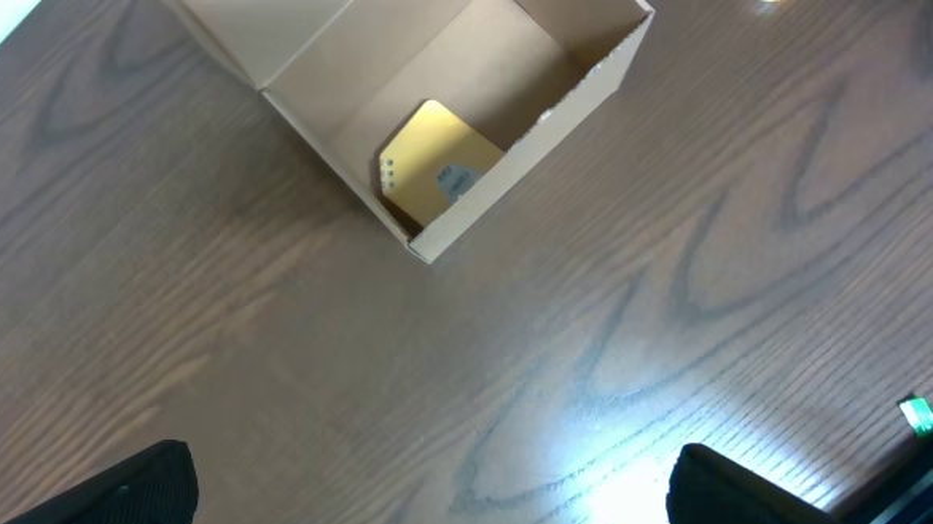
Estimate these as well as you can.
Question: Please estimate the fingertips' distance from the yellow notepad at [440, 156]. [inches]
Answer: About 12.4 in.

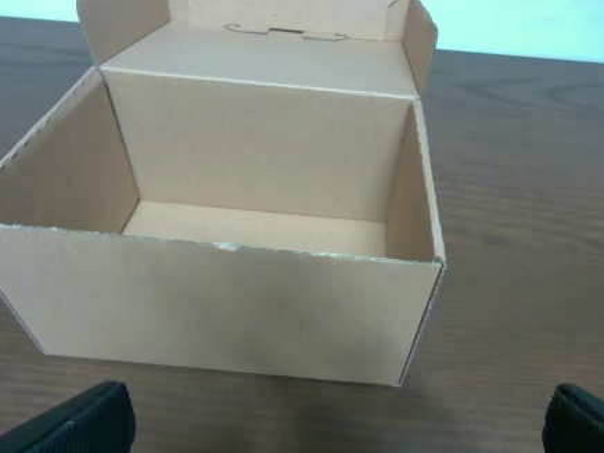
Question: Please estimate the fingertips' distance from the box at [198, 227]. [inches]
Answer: About 9.7 in.

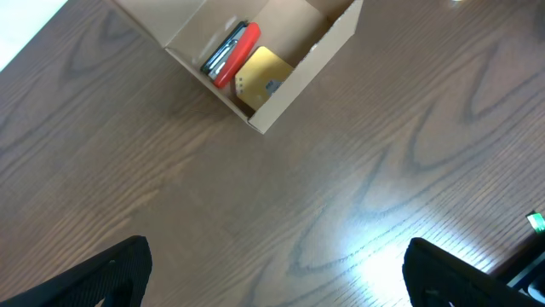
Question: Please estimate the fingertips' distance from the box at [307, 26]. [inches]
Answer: About 14.8 in.

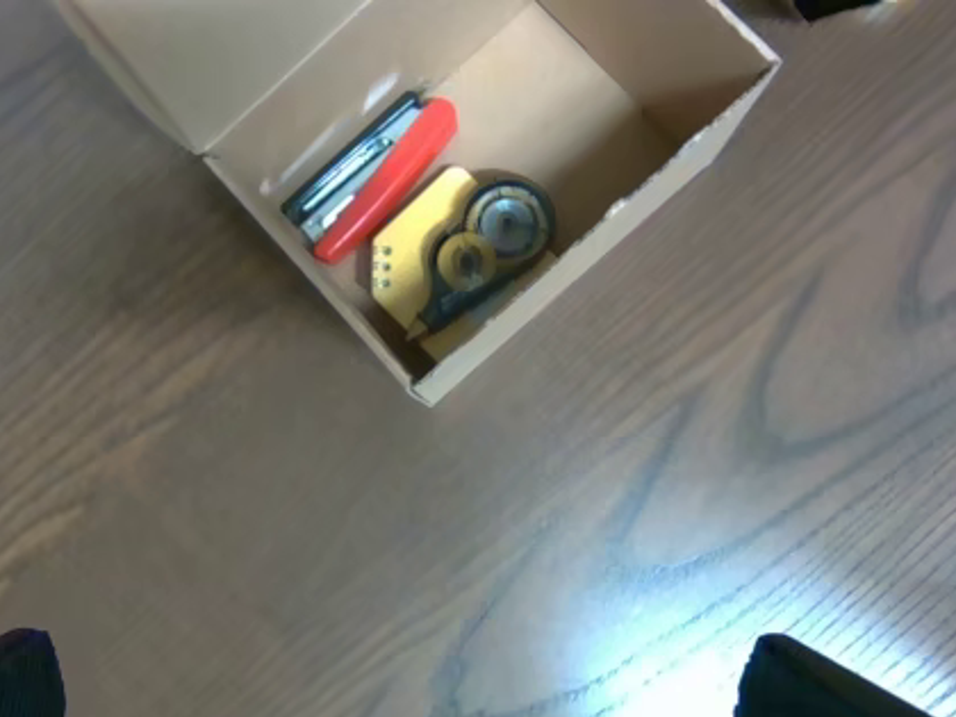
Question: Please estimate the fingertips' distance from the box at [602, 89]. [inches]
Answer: About 14.6 in.

